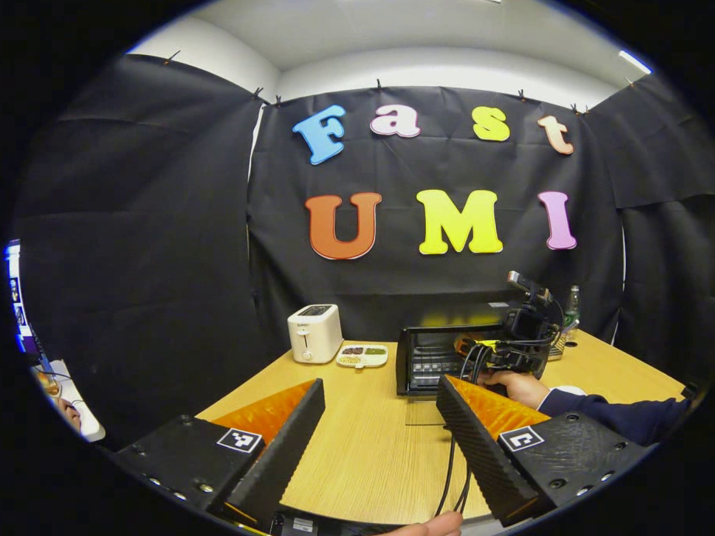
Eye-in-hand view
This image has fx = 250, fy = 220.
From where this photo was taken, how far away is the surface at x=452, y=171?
Roughly 89.6 centimetres from the viewpoint.
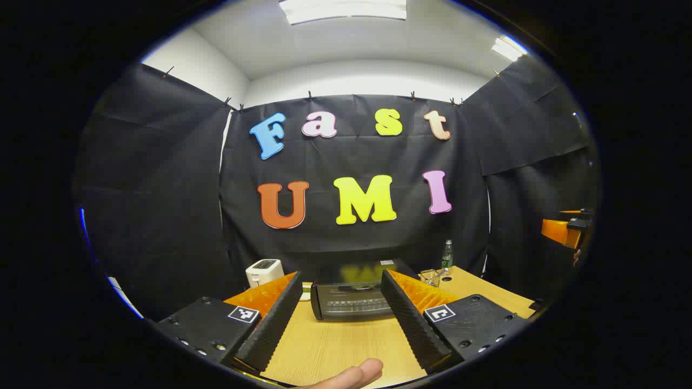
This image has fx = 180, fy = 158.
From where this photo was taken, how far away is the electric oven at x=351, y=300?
Roughly 43.0 centimetres from the viewpoint.
